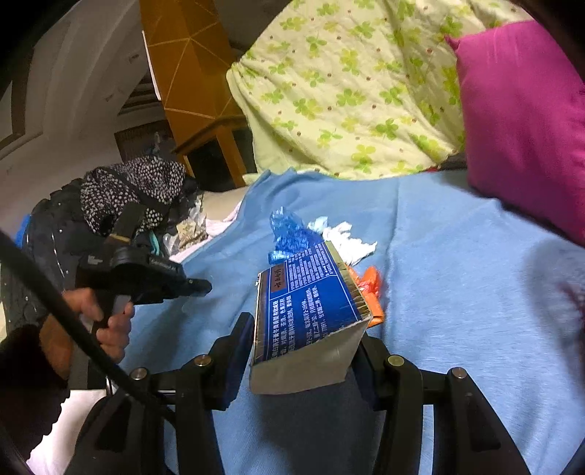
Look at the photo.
<question>The surface at <276, 341> and the surface at <114, 246>: distance?</question>
<answer>0.192 m</answer>
<question>Which one is more distant from the lens: the surface at <261, 69> or the surface at <114, 246>?</question>
<answer>The surface at <261, 69></answer>
<question>how far away is the surface at <227, 384> from the surface at <366, 369></question>
<answer>0.054 m</answer>
<question>Judge whether the surface at <326, 200> lies more than 0.89 m away from the camera.</question>
<answer>No</answer>
<question>How far from the camera would you say the surface at <276, 205> is?</question>
<answer>0.657 m</answer>
<question>Taking depth into account, what's the distance between the surface at <276, 205> and the surface at <326, 200>?</question>
<answer>0.154 m</answer>
